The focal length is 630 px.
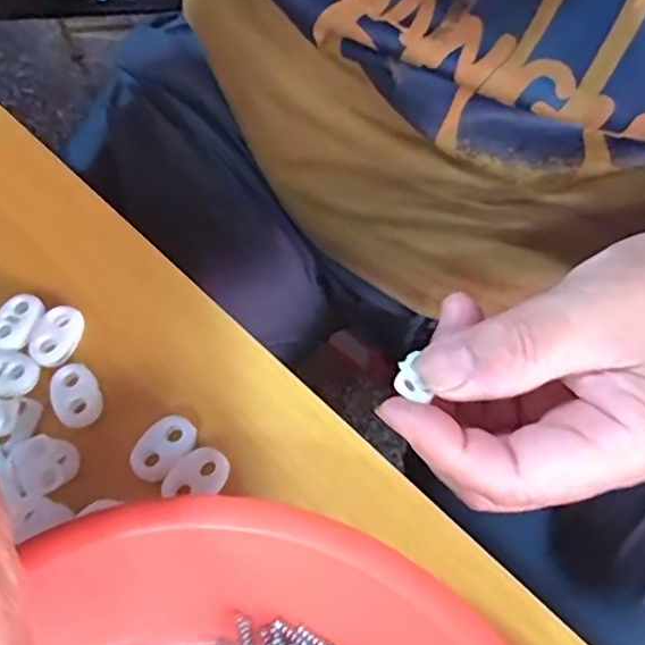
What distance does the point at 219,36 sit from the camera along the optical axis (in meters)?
0.312

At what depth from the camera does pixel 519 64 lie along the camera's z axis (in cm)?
21.4

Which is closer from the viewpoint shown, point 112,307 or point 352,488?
point 352,488

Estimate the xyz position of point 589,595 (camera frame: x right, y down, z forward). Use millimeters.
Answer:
(101, 104, 240)

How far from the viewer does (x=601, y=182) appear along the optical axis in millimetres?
243

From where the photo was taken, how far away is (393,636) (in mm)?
168

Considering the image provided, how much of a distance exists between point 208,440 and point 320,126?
0.483 feet

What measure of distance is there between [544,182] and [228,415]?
14.6 cm

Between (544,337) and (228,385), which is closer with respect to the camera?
(544,337)

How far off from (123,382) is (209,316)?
3.7 centimetres

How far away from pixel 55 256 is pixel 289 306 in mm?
127

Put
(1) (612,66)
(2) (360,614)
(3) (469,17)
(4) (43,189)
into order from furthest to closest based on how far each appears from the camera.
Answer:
(4) (43,189)
(3) (469,17)
(1) (612,66)
(2) (360,614)

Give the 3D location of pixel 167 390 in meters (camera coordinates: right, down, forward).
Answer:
(-0.052, 0.023, 0.214)

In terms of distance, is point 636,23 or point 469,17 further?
point 469,17

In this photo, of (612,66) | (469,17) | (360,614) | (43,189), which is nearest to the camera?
(360,614)

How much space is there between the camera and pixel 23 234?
247mm

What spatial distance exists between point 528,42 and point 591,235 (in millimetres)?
86

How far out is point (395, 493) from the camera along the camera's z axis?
0.198 metres

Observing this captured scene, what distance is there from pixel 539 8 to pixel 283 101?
0.396 feet

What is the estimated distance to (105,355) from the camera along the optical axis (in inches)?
8.67

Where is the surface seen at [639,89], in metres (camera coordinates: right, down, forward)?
(0.098, -0.072, 0.195)

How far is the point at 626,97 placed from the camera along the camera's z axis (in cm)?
19.8

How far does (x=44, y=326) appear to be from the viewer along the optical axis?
217 millimetres
